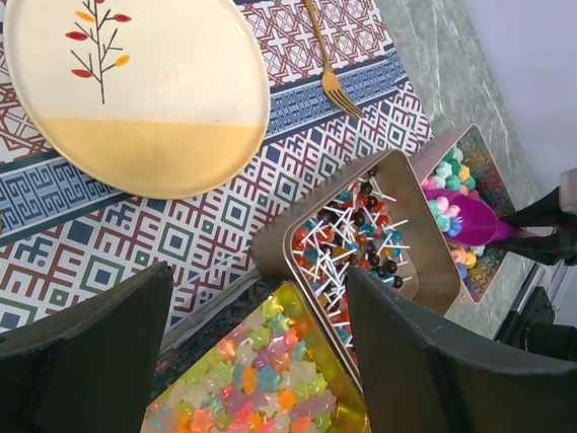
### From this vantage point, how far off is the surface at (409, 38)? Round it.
54 cm

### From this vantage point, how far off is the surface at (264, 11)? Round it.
40 cm

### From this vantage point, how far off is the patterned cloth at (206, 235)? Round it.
33 cm

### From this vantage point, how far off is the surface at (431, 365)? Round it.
7 cm

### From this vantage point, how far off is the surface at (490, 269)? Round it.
52 cm

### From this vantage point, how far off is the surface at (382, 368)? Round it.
10 cm

